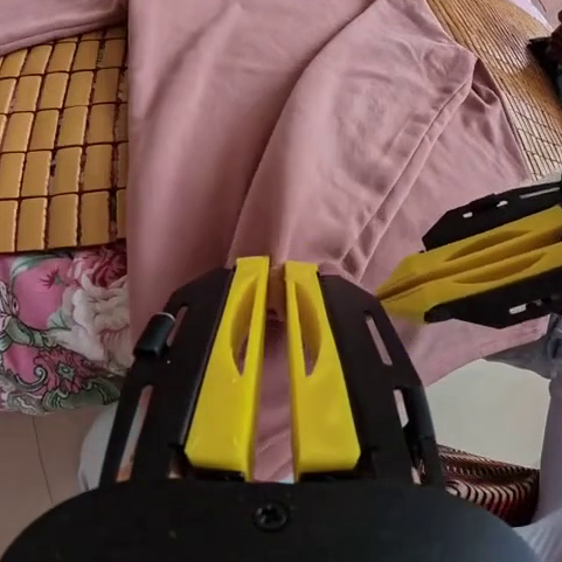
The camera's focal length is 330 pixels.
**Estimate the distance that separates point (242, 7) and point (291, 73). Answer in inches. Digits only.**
4.4

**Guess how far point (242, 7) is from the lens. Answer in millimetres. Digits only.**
287

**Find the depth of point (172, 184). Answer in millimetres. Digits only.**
222

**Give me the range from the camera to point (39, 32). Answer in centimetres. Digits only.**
20.6

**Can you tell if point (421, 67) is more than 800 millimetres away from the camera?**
no

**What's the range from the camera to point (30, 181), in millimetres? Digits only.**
203

